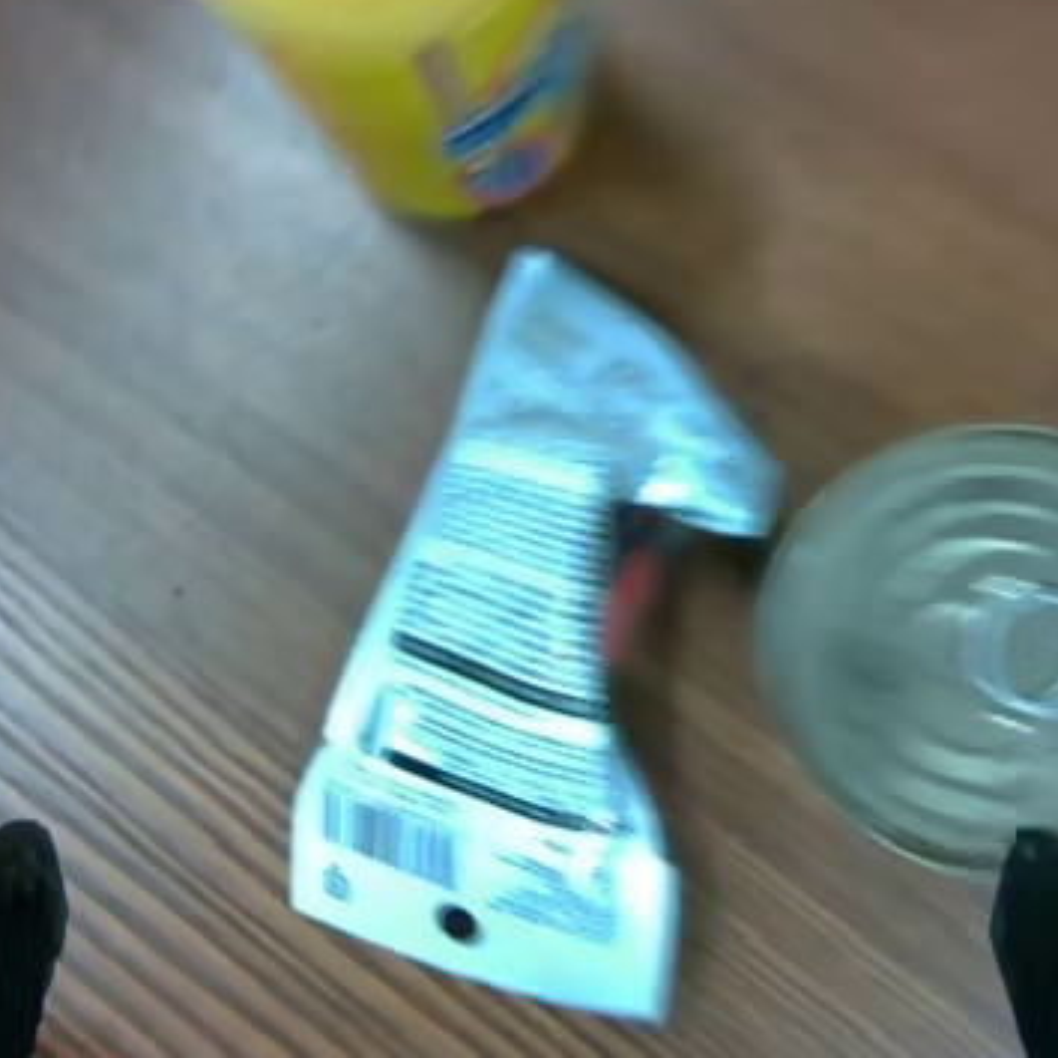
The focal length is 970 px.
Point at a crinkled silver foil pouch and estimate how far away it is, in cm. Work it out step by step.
Position in the image: (512, 700)
Endpoints: (468, 974), (609, 296)
Apparent span = sqrt((609 - 468)^2 + (974 - 296)^2) = 693 px
Real span ≈ 13.1 cm
Depth = focal length * real span / apparent span = 970 * 13.1 / 693 = 18.3 cm
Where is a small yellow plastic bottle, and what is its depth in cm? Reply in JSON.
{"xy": [434, 91], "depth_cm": 14.7}
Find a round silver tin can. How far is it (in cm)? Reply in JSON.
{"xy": [990, 647], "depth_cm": 16.1}
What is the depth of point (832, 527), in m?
0.16
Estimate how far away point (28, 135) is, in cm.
21.9
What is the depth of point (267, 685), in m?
0.21
